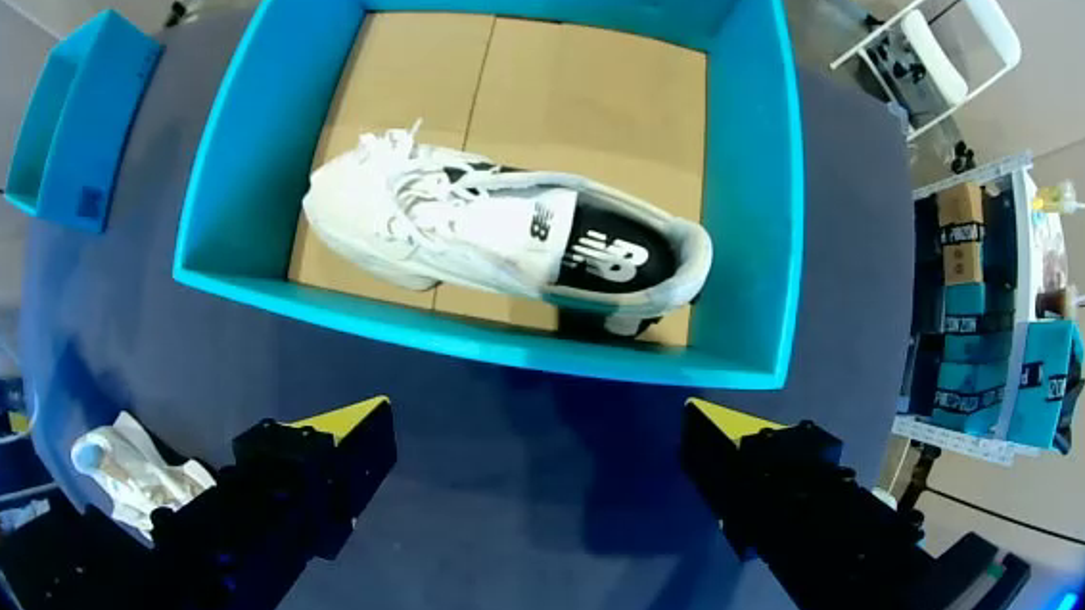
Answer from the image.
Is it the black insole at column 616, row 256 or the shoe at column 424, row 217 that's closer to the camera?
Pretty sure it's the shoe.

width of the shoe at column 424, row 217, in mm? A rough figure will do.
72 mm, roughly.

